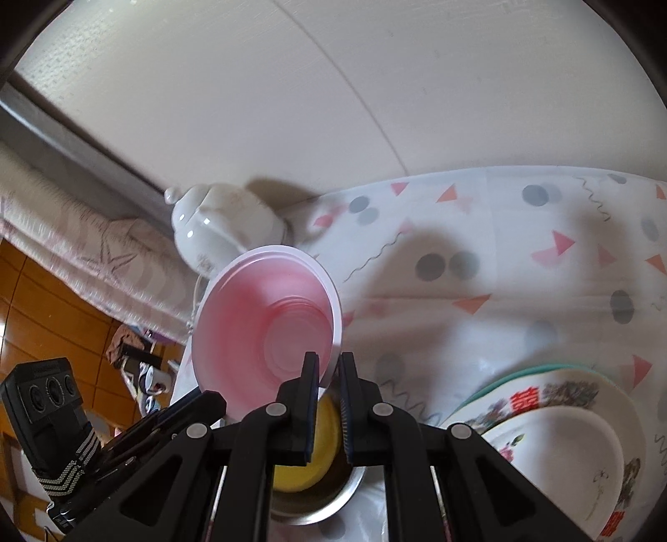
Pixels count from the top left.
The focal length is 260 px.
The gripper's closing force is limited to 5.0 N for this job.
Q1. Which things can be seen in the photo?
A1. A pink bowl, a white lidded pot, a yellow item in a metal bowl, stacked dishes, a patterned tablecloth, a curtain and a black gripper.

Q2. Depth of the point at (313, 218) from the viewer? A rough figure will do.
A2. 38 centimetres

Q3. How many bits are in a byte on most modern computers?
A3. Eight bits

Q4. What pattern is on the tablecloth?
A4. It has grey dots, pink and orange triangles, and dark squiggly lines on white.

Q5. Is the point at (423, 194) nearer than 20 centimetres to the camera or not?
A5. nope

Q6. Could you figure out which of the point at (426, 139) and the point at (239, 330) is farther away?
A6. the point at (426, 139)

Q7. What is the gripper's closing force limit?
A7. 5.0 N

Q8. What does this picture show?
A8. A black gripper reaches over a table with a patterned cloth, holding or touching a pink bowl near some plates, other dishes and a white lidded pot.

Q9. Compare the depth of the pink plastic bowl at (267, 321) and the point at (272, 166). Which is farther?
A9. the point at (272, 166)

